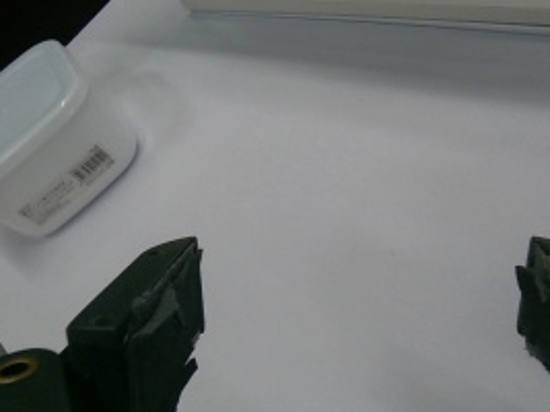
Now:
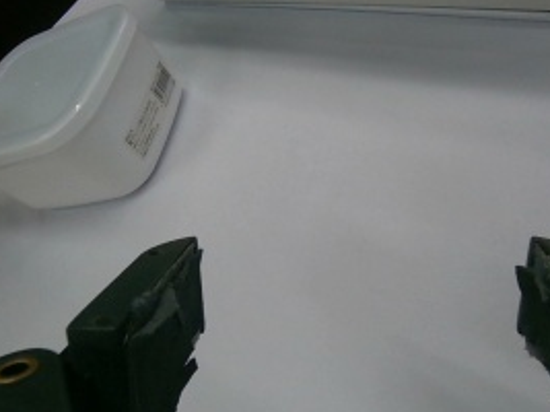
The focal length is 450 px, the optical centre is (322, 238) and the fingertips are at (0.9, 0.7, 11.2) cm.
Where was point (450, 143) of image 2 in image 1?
[463, 152]
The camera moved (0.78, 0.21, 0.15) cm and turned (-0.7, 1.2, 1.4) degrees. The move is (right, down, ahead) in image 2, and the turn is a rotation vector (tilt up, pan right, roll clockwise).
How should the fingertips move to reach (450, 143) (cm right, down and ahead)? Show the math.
In image 1: (463, 152)
Lens distortion: small
Without the rotation = (463, 152) rotated by (0.7, -1.2, -1.4) degrees = (451, 144)
Disparity in x = 451 - 450 = 1 px, too small to triangulate
Depth ≈ 20.7 cm
Right of the camera = (x - centre x) · depth / focal length = (450 - 322) · 20.7 / 450 = 5.9 cm
Down from the camera = (y - centre y) · depth / focal length = (143 - 238) · 20.7 / 450 = -4.4 cm
Offset = (right, down, depth) - fingertips = (5.9, -4.4, 20.7) - (0.9, 0.7, 11.2) = (5.0, -5.1, 9.5) cm
If I closed now, would that point be between the fingertips? no
